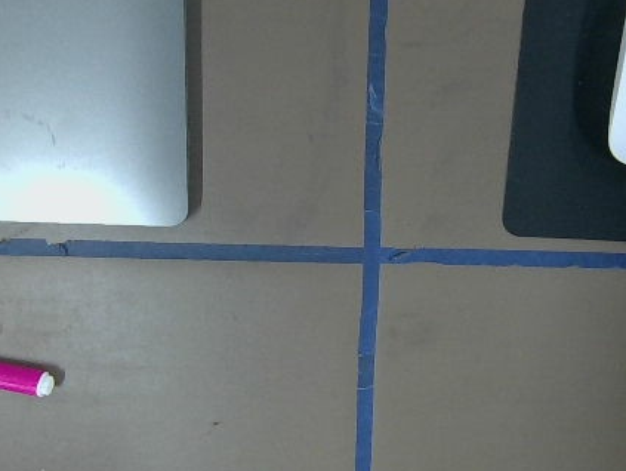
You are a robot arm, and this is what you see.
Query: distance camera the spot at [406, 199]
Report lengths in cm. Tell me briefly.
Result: The depth at the spot at [406, 199] is 40.1 cm.
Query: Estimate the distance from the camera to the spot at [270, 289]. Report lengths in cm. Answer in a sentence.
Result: From the viewpoint of this photo, the spot at [270, 289] is 41.3 cm away.
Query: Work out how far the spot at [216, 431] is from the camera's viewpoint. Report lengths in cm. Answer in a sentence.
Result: The spot at [216, 431] has a depth from the camera of 43.1 cm.
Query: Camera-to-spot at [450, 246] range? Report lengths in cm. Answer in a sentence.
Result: The distance between the camera and the spot at [450, 246] comes out to 40.5 cm.
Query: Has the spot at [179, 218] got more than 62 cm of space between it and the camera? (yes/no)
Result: No.
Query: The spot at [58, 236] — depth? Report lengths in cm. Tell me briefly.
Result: The spot at [58, 236] sits 41.2 cm from the camera.
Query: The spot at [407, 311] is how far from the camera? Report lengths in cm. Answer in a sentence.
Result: From the lens, the spot at [407, 311] is about 41.3 cm away.
